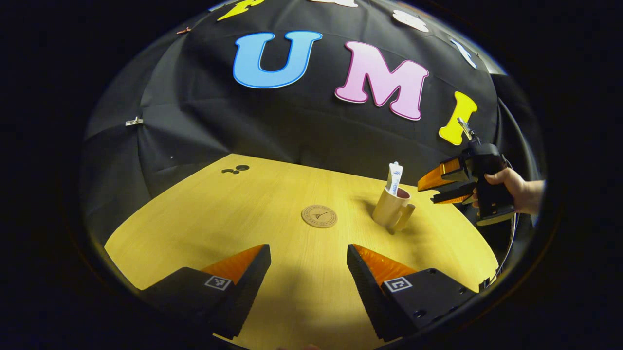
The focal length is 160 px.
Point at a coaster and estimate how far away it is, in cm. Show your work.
Pixel: (319, 217)
Opposite edges: (301, 216), (337, 216)
Size in pixels = 337 - 301 = 36 px
Actual size ≈ 8.7 cm
Depth = focal length × actual size / size in pixels = 160 × 8.7 / 36 = 38.7 cm
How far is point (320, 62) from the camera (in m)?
0.397
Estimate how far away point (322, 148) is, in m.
0.606
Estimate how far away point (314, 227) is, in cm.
31.9
